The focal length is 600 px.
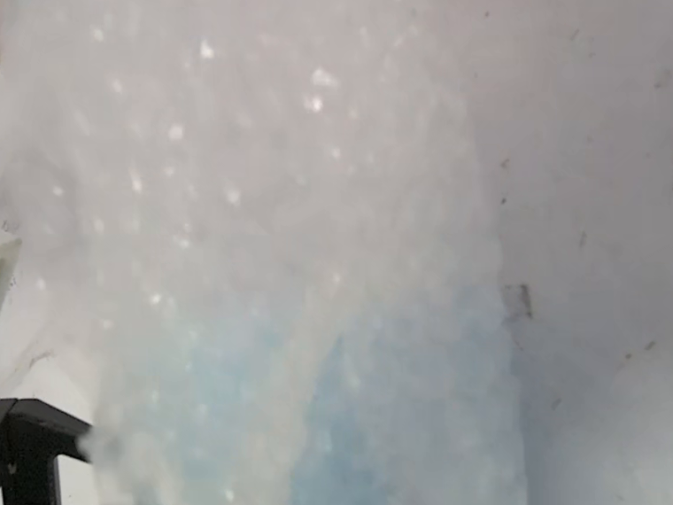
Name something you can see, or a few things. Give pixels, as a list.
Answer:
- bubble wrap (240, 149)

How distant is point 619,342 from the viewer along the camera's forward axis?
0.16 metres

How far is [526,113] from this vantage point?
0.17 m

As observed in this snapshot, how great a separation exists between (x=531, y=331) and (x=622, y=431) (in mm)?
29

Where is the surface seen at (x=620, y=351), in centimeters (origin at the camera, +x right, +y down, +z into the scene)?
(6.3, 2.2, 15.5)

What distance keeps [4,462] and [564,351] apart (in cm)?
18.8

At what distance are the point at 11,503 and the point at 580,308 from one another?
0.658 ft

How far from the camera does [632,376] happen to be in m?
0.15

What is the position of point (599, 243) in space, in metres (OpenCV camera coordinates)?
(0.059, -0.001, 0.159)

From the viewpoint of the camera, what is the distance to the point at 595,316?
159 mm

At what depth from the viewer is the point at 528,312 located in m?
0.17

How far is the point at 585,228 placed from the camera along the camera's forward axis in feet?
0.53

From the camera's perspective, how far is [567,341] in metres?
0.16

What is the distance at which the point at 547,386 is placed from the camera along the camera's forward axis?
16.5 centimetres

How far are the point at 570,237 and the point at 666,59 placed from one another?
0.04 meters
